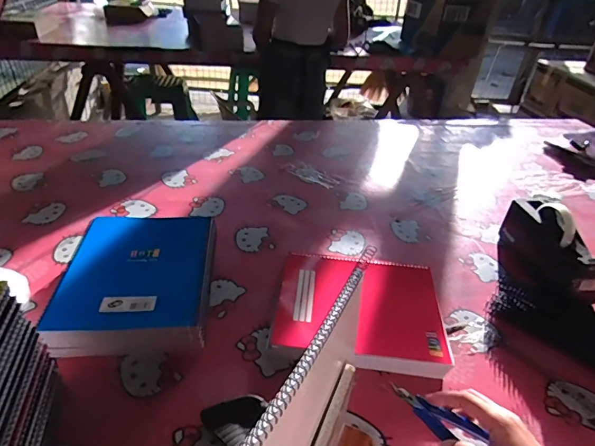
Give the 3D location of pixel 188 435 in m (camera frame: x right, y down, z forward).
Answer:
(-0.128, 0.250, 0.478)

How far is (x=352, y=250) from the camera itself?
0.775 m

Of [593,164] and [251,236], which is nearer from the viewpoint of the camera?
[251,236]

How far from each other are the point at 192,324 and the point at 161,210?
37.3 cm

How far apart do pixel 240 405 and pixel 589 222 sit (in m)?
0.871

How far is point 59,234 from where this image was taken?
762mm

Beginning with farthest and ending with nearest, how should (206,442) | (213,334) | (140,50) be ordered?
(140,50) > (213,334) > (206,442)

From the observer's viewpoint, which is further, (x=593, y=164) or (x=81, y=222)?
(x=593, y=164)

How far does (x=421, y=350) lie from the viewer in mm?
568

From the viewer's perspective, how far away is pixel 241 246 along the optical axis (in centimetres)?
76.5

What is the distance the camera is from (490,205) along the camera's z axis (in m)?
0.937

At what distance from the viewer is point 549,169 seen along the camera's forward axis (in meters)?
1.138

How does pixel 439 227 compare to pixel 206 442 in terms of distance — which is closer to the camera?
pixel 206 442

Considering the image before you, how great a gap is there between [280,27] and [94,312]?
150.3 cm

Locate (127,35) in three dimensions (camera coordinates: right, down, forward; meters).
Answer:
(-1.010, -1.117, 2.417)

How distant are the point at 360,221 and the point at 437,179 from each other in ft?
1.021

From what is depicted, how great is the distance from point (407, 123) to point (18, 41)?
5.428 feet

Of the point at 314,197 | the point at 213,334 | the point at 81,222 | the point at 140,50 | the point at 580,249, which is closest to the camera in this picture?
the point at 213,334

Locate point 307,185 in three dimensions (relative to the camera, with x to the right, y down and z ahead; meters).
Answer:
(0.024, -0.088, 0.964)

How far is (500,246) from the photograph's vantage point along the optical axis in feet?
2.611

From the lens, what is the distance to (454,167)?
107.5 cm

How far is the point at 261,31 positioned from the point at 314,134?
0.819 m

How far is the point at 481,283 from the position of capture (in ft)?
2.373
